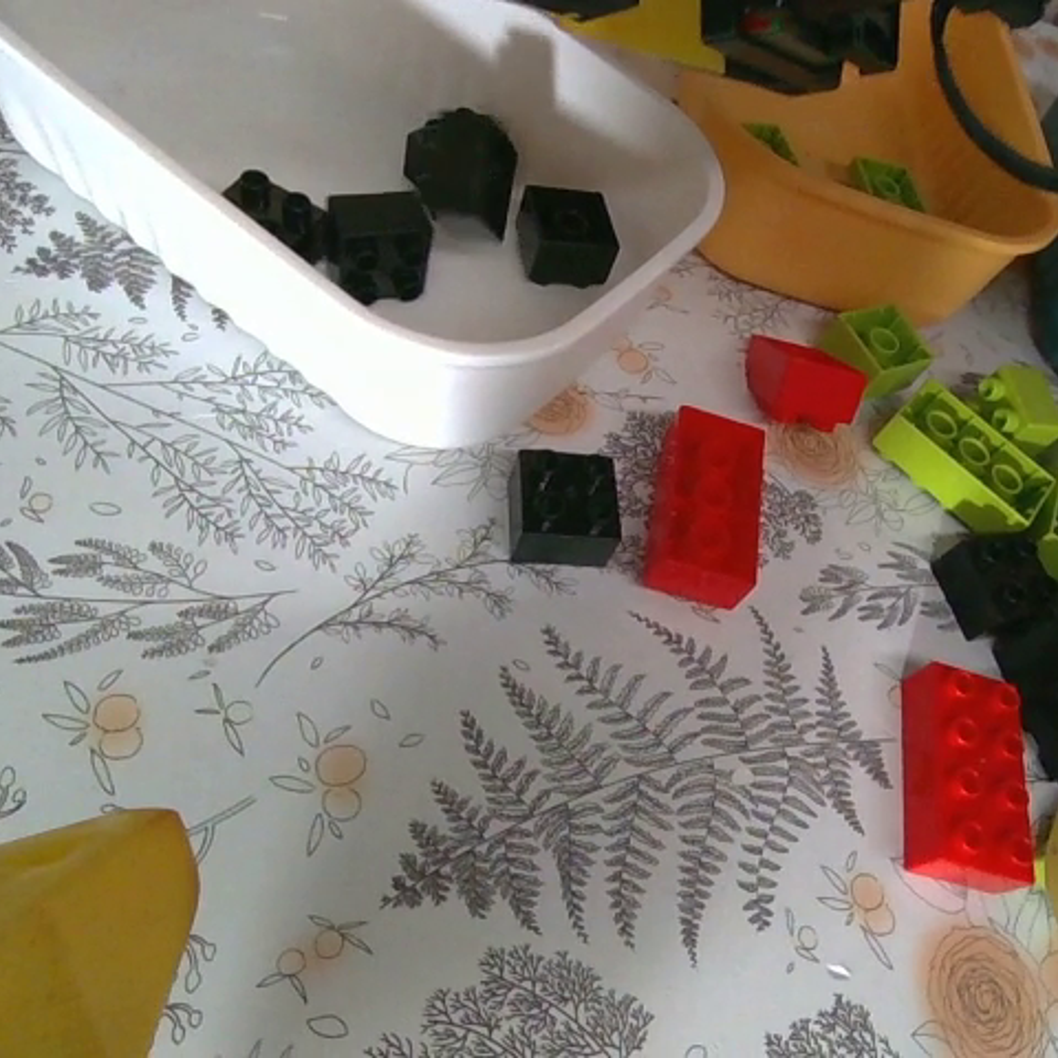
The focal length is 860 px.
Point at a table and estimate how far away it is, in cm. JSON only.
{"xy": [333, 664], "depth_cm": 24.1}
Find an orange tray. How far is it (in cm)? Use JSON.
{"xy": [882, 210], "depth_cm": 31.5}
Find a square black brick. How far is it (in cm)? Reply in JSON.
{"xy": [563, 503], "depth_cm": 26.4}
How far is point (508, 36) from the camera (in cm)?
32.6
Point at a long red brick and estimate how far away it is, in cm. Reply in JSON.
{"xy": [704, 503], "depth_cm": 27.9}
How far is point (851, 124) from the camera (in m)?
0.46
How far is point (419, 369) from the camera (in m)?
0.23
